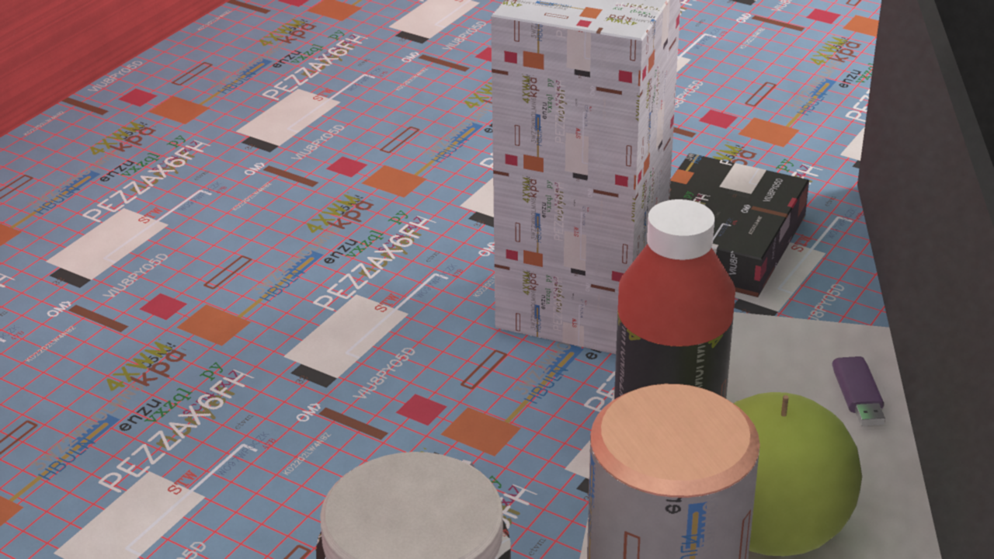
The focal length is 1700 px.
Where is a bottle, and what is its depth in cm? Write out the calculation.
Position in the image: (675, 306)
Opposite edges: (618, 298), (734, 302)
Apparent size = √((734 - 618)² + (302 - 298)²) = 116 px
True size ≈ 5.3 cm
Distance from the camera = focal length × true size / apparent size = 1700 × 5.3 / 116 = 77.7 cm
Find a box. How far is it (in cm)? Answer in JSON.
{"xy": [577, 157], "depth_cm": 83.9}
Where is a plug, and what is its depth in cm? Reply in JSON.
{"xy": [860, 390], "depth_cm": 86.2}
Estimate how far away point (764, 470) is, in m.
0.74
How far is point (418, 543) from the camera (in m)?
0.64
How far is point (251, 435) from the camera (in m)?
0.85
